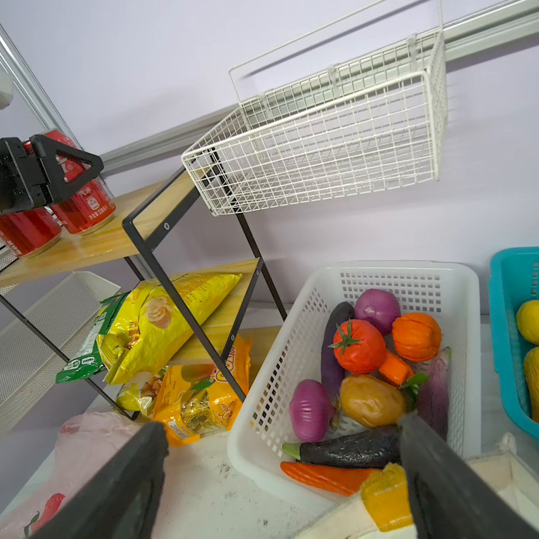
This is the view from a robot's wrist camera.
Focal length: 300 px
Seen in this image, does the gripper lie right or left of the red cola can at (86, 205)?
Right.
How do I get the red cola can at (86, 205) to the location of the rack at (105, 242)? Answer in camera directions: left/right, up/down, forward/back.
4.6 centimeters right, 4.5 centimeters down and 3.7 centimeters back.
